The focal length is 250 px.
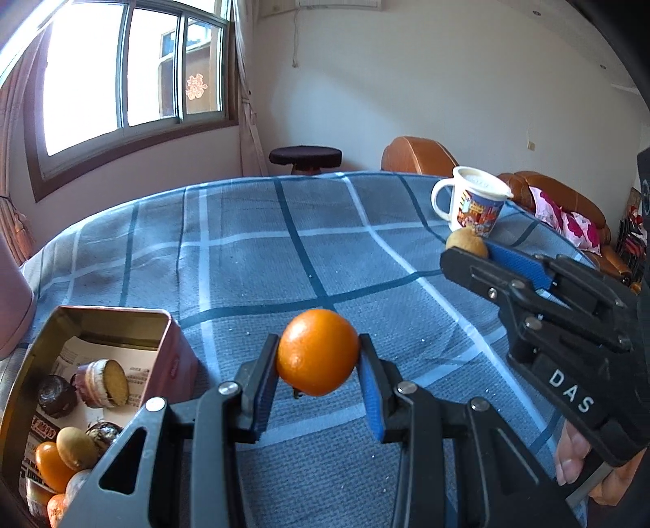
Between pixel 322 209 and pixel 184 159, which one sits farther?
pixel 184 159

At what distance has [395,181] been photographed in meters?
0.364

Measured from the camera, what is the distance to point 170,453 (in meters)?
0.051

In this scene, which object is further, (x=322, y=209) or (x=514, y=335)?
(x=322, y=209)

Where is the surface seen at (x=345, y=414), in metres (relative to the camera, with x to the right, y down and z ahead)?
(0.017, 0.083, 0.136)

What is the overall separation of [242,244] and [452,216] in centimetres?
30.8

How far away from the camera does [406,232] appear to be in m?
0.324

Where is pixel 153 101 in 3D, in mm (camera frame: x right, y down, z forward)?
(-1001, -1076, 966)

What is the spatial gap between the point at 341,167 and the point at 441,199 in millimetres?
2102

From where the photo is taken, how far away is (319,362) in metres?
0.093

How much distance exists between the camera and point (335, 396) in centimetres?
14.6

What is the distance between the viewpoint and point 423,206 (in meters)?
0.361

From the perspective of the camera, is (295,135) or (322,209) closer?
(322,209)

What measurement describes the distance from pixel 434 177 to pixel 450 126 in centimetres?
210.2

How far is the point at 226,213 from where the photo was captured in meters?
0.284

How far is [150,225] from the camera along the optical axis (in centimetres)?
25.7

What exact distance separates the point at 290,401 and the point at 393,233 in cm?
25.2

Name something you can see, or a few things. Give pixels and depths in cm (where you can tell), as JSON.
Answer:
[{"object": "blue checked tablecloth", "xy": [252, 260], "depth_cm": 25.2}, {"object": "open tin", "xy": [102, 321]}]
